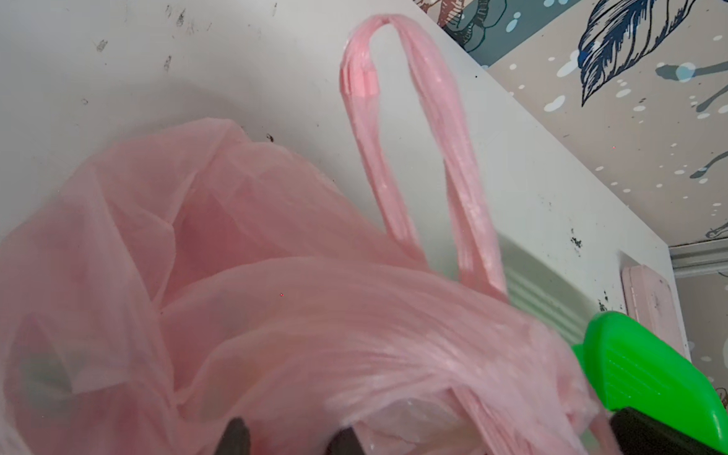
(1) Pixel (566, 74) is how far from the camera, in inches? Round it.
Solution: 23 in
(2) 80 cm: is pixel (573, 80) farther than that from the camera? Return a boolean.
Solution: false
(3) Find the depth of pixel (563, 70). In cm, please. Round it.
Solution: 58 cm
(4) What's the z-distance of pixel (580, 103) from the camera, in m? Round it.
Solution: 0.62 m
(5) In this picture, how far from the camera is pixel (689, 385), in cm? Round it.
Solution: 45 cm
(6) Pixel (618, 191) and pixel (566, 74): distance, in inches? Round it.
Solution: 11 in
